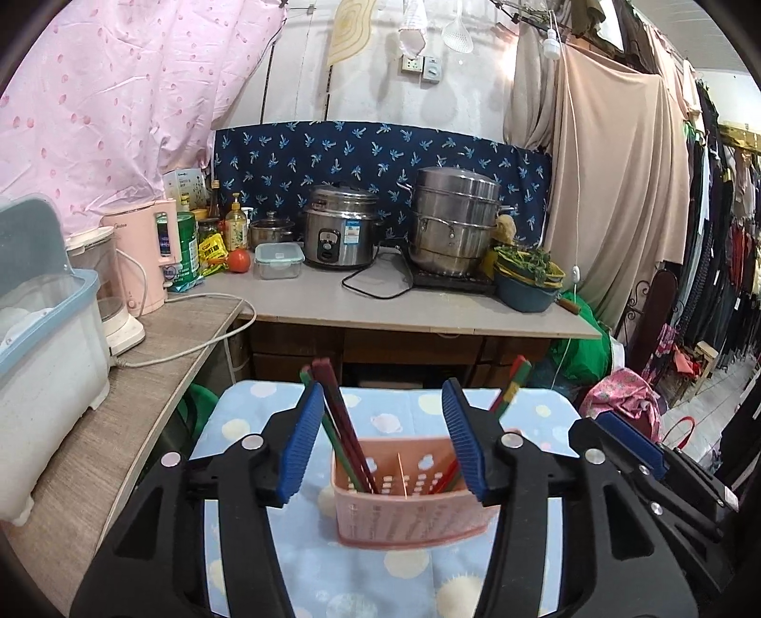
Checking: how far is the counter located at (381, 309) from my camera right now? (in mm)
about 731 mm
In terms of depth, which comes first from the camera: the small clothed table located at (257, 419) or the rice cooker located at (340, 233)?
the small clothed table
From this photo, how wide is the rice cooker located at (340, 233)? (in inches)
about 9.2 in
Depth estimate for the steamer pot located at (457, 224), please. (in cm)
about 77.9 cm
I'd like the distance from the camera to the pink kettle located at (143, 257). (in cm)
about 47.2 cm
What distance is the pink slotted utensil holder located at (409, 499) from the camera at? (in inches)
about 7.6 in
